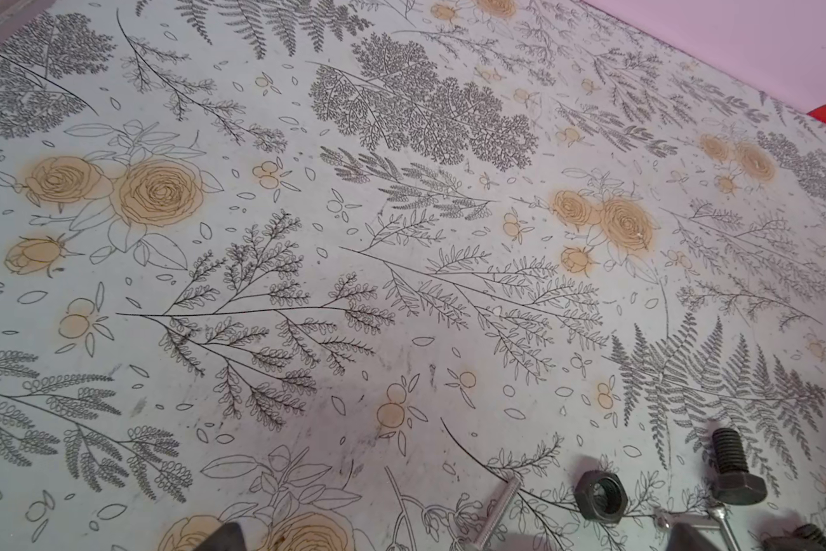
The silver screw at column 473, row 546, when compared with the black nut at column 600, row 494 in the photo, sits on the left.
The side of the image the black bolt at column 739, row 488 must move toward to reach the black nut is the left.
